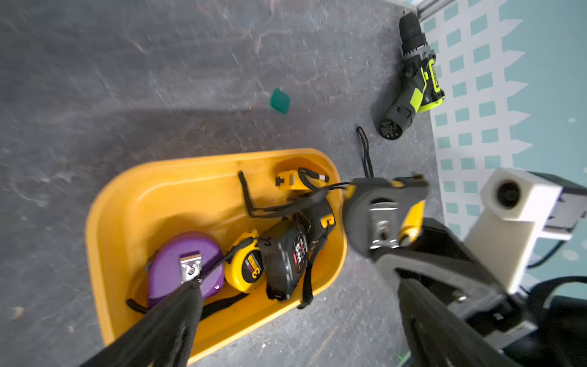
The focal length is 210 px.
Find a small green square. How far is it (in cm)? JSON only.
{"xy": [280, 102], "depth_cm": 30.0}
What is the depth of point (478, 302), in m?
0.143
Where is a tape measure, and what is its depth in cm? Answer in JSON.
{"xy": [245, 276], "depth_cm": 22.9}
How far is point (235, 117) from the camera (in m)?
0.265
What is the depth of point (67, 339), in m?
0.183
